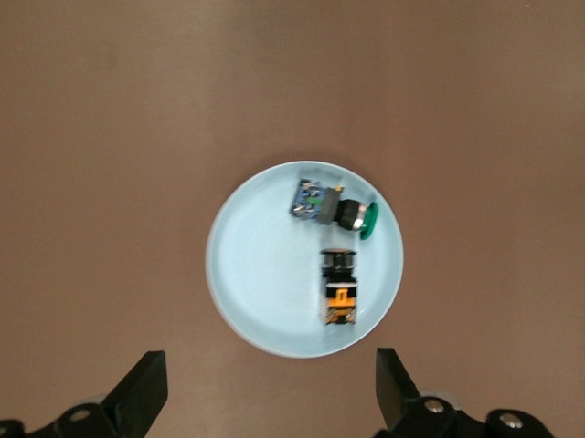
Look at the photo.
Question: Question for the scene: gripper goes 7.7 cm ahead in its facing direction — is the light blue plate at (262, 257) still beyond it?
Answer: Yes.

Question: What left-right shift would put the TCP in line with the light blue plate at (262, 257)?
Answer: 0.8 in left.

